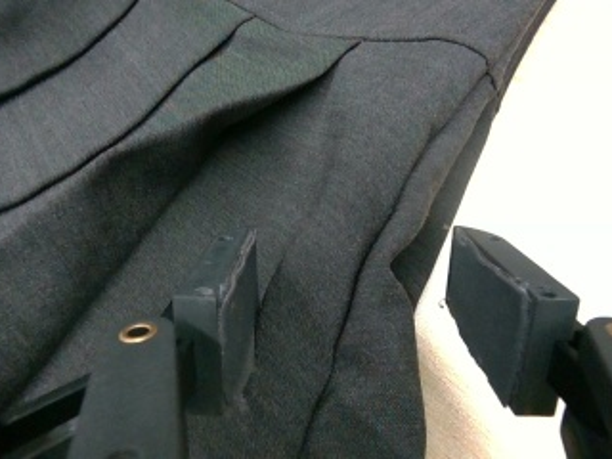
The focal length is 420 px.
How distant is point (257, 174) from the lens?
0.462 feet

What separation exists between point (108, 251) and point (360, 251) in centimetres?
7.2

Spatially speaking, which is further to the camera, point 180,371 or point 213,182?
point 213,182

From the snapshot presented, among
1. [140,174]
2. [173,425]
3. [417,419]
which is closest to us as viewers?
[173,425]

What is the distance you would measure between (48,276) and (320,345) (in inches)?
2.84

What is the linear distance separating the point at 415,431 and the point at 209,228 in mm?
80

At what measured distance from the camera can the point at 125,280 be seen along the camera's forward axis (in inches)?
4.76

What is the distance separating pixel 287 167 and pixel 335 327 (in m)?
0.062

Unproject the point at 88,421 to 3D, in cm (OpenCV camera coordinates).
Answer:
(-2.6, 2.3, 5.0)

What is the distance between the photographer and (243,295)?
79 mm

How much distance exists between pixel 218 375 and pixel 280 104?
11.9cm

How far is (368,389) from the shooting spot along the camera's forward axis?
9.2cm

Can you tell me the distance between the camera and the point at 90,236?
0.116 metres

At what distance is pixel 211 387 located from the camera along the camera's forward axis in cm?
7.0

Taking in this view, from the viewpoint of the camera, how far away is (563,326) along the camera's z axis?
0.065 m

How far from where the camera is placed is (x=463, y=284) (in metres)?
0.085

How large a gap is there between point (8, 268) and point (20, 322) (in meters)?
0.014

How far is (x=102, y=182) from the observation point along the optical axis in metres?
0.118

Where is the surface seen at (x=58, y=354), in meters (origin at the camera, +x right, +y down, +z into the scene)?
(-0.065, 0.033, 0.110)

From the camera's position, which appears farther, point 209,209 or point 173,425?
point 209,209

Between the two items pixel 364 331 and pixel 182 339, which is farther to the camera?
pixel 364 331

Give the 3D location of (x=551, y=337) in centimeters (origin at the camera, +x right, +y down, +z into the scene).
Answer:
(3.9, 1.7, 6.5)

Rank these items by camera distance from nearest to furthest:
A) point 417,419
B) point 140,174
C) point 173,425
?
point 173,425 < point 417,419 < point 140,174
